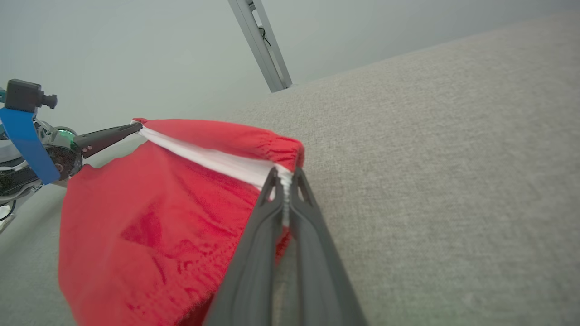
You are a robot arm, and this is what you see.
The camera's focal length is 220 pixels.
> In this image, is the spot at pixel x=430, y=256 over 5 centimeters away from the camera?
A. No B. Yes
B
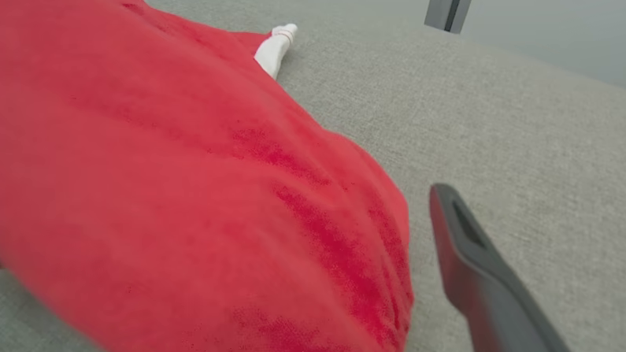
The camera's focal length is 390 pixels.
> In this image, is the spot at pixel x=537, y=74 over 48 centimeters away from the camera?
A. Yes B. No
B
